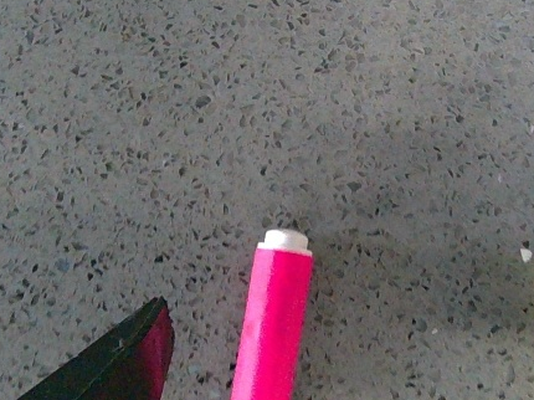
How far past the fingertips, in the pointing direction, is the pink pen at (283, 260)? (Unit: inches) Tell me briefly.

1.1 inches forward.

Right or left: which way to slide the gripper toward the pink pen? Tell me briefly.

Hmm, left.

